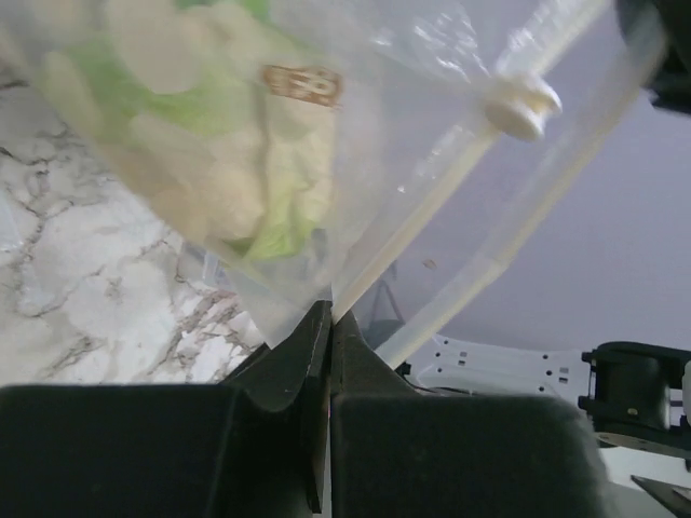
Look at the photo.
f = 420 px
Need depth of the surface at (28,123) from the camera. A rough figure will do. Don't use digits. twenty-four centimetres
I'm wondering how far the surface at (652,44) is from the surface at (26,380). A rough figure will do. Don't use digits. thirty-five centimetres
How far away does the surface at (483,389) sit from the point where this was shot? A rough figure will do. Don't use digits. forty-eight centimetres
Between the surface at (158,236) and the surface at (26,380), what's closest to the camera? the surface at (26,380)
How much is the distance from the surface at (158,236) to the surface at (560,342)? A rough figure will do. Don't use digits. seventy-four centimetres
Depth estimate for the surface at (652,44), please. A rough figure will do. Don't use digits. fourteen centimetres
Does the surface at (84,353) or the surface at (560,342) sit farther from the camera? the surface at (560,342)
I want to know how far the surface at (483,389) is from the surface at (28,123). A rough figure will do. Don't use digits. forty-seven centimetres
